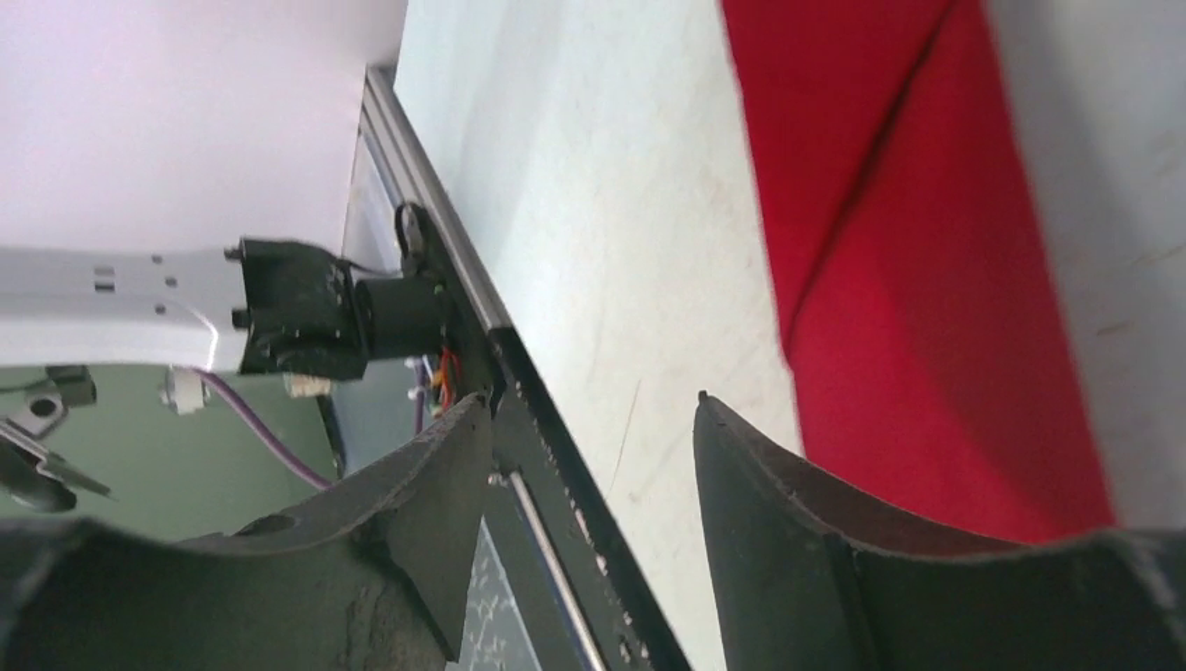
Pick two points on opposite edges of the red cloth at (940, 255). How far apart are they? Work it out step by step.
Real span ≈ 7.4 cm
Opposite edges: (776, 297), (1039, 231)
Span in pixels = √((1039 − 776)² + (297 − 231)²) = 271 px
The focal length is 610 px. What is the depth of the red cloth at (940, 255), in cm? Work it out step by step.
Depth = focal length × real span / span in pixels = 610 × 7.4 / 271 = 16.7 cm
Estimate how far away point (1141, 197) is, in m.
0.13
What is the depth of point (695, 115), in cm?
24.5
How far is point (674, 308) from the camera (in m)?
0.27
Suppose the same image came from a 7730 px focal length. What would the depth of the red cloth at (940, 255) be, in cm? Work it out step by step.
Depth = focal length × real span / span in pixels = 7730 × 7.4 / 271 = 211.1 cm
